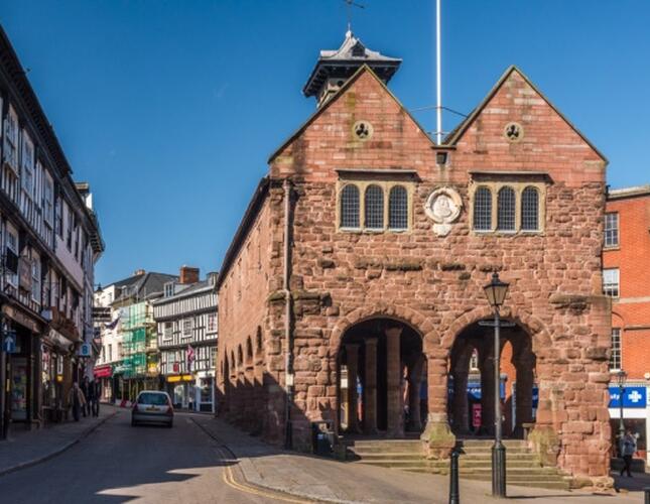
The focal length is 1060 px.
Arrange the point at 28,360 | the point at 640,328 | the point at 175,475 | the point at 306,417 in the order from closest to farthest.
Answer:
the point at 175,475
the point at 306,417
the point at 28,360
the point at 640,328

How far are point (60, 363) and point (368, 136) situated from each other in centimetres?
2188

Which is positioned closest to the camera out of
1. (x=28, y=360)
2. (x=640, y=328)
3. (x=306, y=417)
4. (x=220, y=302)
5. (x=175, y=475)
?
(x=175, y=475)

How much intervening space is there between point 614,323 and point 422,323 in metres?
24.7

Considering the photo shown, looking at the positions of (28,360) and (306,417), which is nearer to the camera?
(306,417)

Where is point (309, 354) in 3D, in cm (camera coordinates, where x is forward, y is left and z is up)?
(3075, 44, -297)

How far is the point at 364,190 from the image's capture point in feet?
104

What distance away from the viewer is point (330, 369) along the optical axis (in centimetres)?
3086

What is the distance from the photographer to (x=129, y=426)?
4378 cm

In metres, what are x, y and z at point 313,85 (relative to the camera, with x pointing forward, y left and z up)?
(47.62, 0.50, 7.50)

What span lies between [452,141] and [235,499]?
55.3 ft

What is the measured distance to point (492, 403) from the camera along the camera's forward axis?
37.3 metres

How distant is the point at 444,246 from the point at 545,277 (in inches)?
127

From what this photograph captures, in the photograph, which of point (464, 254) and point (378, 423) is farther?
point (378, 423)

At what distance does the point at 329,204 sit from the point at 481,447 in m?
8.43

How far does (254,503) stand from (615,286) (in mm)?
39270

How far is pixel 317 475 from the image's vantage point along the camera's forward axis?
22.9 meters

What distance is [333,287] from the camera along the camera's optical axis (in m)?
31.2

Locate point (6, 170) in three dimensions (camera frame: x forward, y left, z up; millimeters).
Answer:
(31984, 9621, 2451)

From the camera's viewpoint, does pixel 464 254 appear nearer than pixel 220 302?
Yes

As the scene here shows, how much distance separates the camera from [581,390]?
31.6m

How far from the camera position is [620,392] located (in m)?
47.3

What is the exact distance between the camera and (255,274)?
123ft
